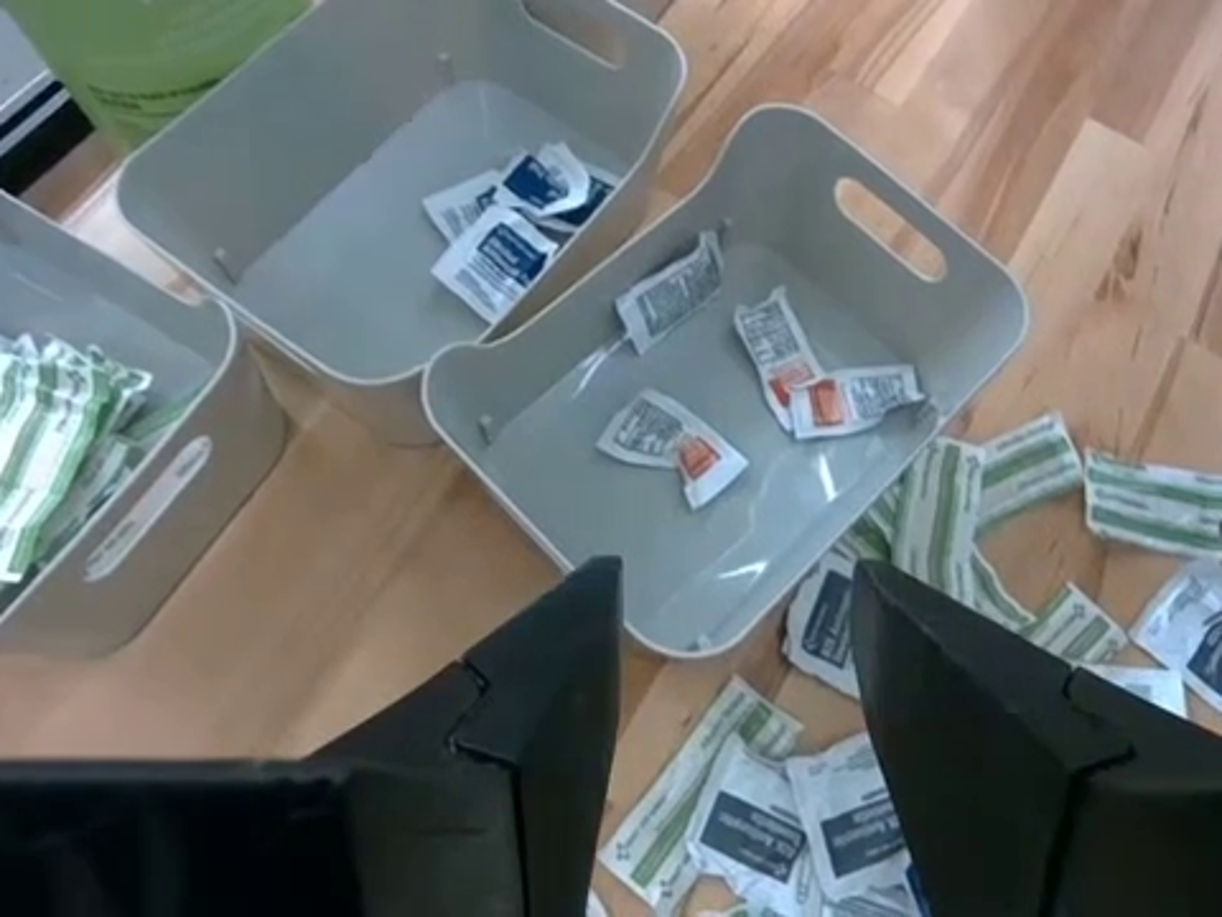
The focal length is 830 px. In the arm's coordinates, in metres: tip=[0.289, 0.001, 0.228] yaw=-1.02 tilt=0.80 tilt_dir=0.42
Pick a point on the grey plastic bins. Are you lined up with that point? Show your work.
Grey plastic bins: pixel (963, 284)
Where the gripper would land if lowered straight down: (610, 766)
Error right in the image ≈ 0.125 m
Error up in the image ≈ 0.172 m
Image right, in the arm's axes = (cos(yaw), sin(yaw)) = (cos(-1.02), sin(-1.02)) = (0.523, -0.852)
Image up, in the arm's axes = (-sin(yaw), cos(yaw)) = (0.852, 0.523)
Move = error right · image right + error up · image up = 0.125 · (0.523, -0.852) + 0.172 · (0.852, 0.523) = (0.212, -0.017) m
Target = tip + move = (0.289, 0.001) + (0.212, -0.017) = (0.501, -0.016) m
Distance to move = √(0.212² + (-0.017)²) = 0.213 m
Lined up (within 0.02 m)? 0.213 ≥ 0.02, so no
